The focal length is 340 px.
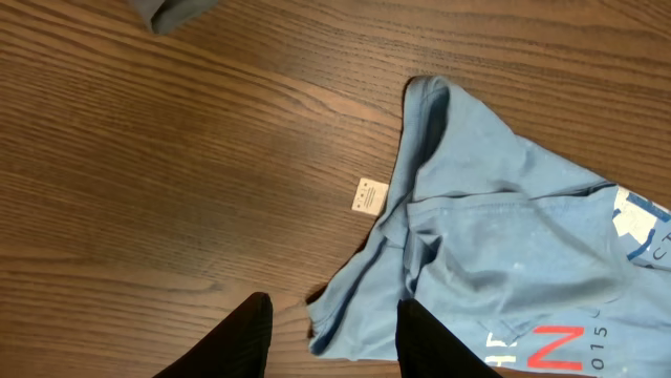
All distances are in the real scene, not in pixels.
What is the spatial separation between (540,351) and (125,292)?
0.371 m

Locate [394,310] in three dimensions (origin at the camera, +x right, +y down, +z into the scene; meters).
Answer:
(0.049, 0.102, 0.290)

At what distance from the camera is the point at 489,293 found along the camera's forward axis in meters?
0.304

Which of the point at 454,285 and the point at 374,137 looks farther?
the point at 454,285

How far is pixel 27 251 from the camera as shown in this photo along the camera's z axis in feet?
0.771

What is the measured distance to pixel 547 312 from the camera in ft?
1.025

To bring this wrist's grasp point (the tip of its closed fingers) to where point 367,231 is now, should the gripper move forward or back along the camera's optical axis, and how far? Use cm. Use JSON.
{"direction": "forward", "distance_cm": 17.6}

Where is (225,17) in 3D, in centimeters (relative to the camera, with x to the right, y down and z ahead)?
(-7.2, -11.1, 21.8)

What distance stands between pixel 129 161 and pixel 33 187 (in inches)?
2.54

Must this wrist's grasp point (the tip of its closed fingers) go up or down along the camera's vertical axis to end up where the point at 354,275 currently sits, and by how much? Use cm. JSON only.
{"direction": "down", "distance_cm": 3.5}

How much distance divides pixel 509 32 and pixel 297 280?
247 mm

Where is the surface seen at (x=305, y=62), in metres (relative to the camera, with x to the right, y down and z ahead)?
(-0.021, -0.087, 0.233)

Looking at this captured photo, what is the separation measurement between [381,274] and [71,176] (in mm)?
234

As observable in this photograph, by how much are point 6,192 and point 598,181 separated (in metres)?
0.450

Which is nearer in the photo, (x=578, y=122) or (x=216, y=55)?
(x=216, y=55)

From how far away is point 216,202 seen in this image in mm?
247

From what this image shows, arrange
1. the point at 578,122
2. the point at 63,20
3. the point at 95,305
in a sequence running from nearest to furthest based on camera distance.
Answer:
the point at 63,20
the point at 95,305
the point at 578,122

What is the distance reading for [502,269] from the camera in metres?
0.300

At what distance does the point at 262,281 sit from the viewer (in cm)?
26.8

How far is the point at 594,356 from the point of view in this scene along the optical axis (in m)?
0.340

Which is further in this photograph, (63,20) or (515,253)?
(515,253)

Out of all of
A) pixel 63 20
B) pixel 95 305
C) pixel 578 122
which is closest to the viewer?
pixel 63 20

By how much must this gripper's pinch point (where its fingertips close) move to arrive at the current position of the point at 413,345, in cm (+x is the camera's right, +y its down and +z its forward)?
(1.8, 0.1, -1.9)

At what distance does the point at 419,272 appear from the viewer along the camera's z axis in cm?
28.4

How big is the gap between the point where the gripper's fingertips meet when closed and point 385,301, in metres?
0.204

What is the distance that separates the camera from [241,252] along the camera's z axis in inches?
10.20

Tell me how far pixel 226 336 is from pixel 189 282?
216 millimetres
